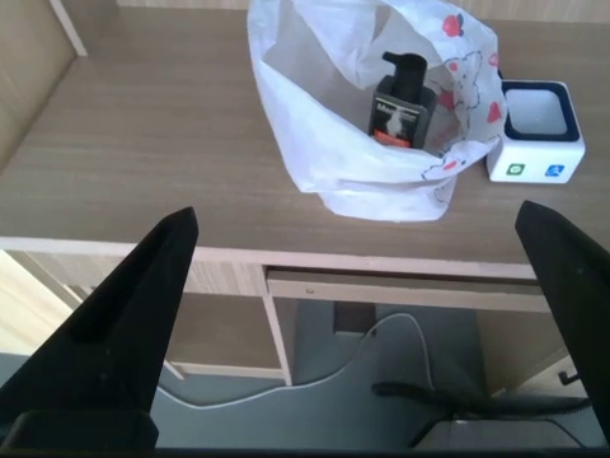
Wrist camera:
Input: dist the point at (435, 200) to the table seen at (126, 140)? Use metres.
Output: About 0.39 metres.
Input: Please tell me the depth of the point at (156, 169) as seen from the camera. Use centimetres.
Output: The depth is 52 centimetres.
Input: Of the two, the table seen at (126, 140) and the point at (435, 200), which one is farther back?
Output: The table seen at (126, 140) is the farther one.
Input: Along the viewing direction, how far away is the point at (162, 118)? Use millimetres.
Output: Looks like 567 millimetres.
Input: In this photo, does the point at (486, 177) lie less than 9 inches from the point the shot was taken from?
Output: nope
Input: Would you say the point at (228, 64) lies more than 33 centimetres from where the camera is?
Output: yep
